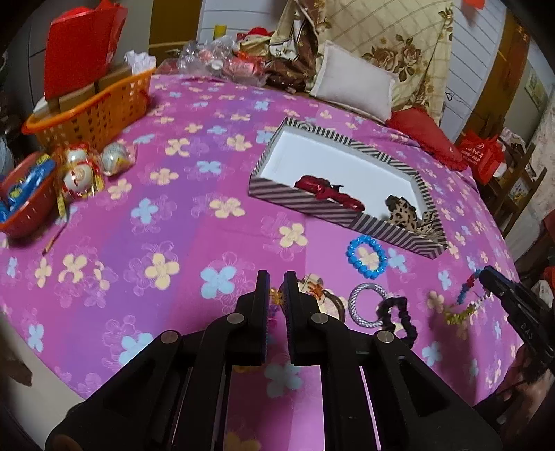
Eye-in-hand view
point (x=407, y=316) depth (from camera): 209 mm.
3D dist point (x=172, y=234) to point (x=455, y=249): 507 mm.
viewer distance to point (x=455, y=249): 325 mm.
depth of point (x=392, y=171): 426 mm.
point (x=172, y=234) depth estimate: 229 mm.
nearest pick (point (x=107, y=325), point (x=384, y=308)): Point (x=107, y=325).
